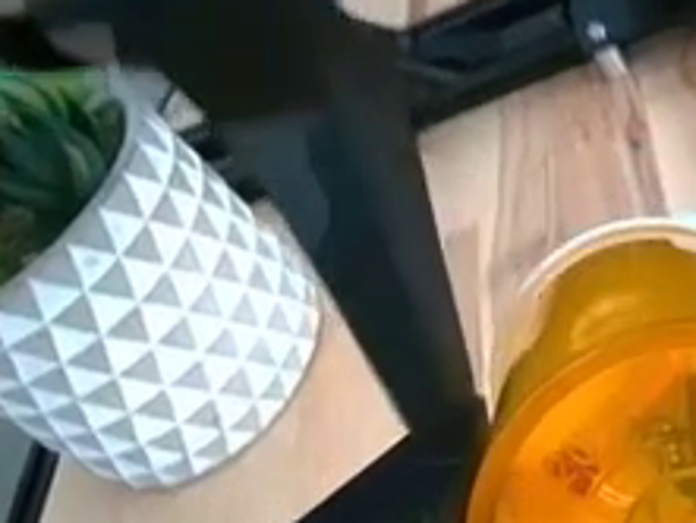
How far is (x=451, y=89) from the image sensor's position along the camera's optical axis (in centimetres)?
51.3

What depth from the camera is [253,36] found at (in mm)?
135

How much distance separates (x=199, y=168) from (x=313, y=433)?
0.117m

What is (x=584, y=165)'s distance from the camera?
444 mm

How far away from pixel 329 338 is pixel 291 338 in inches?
0.86

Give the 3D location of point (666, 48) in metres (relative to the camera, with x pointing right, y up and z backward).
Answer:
(0.149, 0.101, -0.463)

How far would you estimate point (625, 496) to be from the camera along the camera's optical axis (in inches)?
3.21

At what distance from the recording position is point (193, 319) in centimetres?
41.5

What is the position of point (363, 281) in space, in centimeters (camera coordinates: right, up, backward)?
(0.3, -0.3, -14.6)

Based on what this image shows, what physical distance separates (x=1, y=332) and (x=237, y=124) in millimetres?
269

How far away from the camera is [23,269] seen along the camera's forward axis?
391mm

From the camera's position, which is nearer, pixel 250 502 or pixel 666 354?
pixel 666 354

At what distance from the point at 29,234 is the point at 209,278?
6.4 cm

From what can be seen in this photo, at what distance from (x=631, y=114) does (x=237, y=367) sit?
20.2cm

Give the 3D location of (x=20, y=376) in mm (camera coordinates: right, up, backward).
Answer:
(-114, -41, -403)

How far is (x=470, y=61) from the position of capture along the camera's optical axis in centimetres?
51.0

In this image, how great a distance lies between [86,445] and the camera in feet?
1.433

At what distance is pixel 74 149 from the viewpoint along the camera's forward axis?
39.4 cm

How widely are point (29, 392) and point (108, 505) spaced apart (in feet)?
0.297
